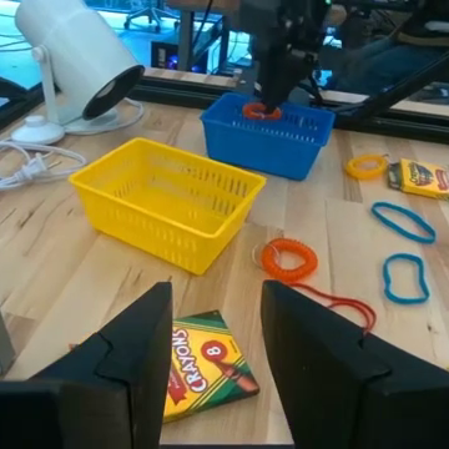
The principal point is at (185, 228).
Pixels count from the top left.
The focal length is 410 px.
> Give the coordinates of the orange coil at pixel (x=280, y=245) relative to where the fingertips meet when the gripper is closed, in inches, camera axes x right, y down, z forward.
(3.2, -0.1, 11.1)
